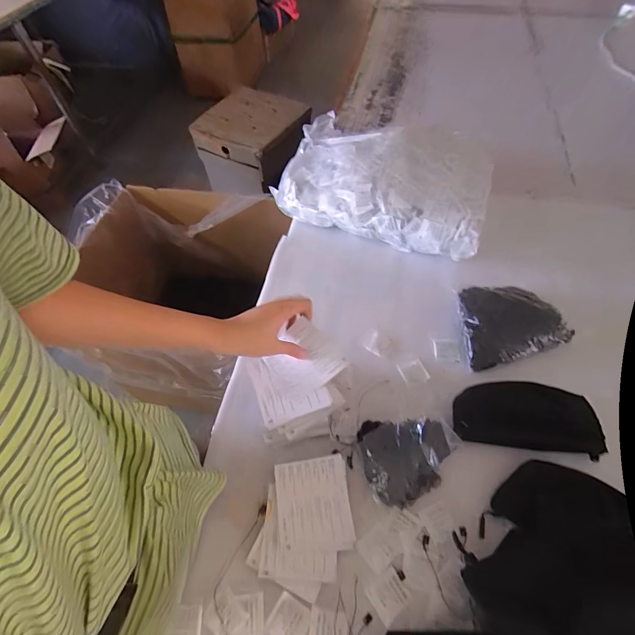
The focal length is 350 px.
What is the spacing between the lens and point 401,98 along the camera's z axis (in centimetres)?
102.9

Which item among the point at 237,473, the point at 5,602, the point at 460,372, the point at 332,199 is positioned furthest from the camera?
the point at 332,199

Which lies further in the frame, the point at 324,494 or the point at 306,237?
the point at 306,237

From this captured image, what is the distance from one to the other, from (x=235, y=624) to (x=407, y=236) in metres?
0.615

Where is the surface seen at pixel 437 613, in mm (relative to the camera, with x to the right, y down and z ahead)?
(132, 325, 389)

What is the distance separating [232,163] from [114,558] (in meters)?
1.606

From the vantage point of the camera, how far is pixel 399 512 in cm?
44.3

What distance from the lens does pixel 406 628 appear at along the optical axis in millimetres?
383

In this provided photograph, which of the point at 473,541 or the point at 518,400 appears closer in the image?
the point at 473,541

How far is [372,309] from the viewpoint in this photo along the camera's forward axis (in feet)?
2.076

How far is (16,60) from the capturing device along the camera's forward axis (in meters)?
1.939

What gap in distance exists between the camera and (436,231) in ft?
2.073

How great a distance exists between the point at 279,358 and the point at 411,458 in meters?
0.215

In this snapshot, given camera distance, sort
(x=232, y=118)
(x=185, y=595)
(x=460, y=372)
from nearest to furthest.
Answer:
(x=185, y=595)
(x=460, y=372)
(x=232, y=118)

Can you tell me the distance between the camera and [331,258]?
2.323 feet

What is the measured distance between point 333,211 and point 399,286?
7.79 inches

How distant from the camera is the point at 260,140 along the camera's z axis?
58.01 inches

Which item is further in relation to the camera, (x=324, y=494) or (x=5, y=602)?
(x=324, y=494)

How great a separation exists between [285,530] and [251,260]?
100.4 centimetres

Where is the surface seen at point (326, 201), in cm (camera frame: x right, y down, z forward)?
(1.8, -23.3, 70.9)

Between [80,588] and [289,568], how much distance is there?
0.790 ft

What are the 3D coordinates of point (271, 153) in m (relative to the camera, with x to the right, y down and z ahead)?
(-0.190, -0.686, 1.478)

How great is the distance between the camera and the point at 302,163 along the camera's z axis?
0.797 metres
